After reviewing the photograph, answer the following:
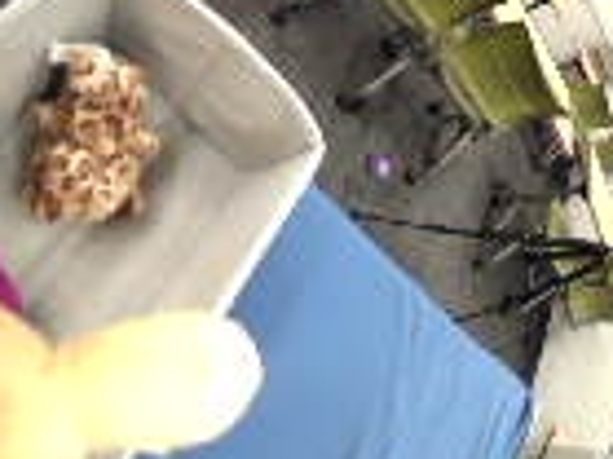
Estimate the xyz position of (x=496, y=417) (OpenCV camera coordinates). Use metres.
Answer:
(0.372, 0.381, 0.570)

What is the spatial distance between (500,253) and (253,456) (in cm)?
178.1

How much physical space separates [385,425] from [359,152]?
106.6 centimetres

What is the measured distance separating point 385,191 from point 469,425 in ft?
3.237

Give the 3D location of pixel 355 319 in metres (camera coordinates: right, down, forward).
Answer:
(0.062, 0.116, 0.422)

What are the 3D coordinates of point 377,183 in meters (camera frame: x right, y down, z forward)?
(0.292, -0.185, 1.354)

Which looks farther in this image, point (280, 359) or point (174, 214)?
point (280, 359)

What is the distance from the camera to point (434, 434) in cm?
48.9

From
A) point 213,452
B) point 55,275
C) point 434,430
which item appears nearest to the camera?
point 55,275

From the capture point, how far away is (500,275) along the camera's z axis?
5.666ft

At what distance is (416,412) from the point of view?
0.469m

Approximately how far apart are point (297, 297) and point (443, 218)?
4.341ft

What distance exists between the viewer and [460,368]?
51.8 centimetres

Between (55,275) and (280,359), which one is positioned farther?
(280,359)

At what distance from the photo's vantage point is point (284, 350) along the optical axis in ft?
1.234

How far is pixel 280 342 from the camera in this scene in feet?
1.229

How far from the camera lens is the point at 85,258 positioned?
215 millimetres

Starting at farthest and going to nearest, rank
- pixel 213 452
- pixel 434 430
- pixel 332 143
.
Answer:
pixel 332 143 > pixel 434 430 > pixel 213 452

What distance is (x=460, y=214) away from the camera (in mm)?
1592

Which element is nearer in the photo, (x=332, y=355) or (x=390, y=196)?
(x=332, y=355)

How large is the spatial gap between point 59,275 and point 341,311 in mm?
310

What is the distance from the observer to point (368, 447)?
428 mm

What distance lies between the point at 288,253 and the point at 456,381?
37.4cm
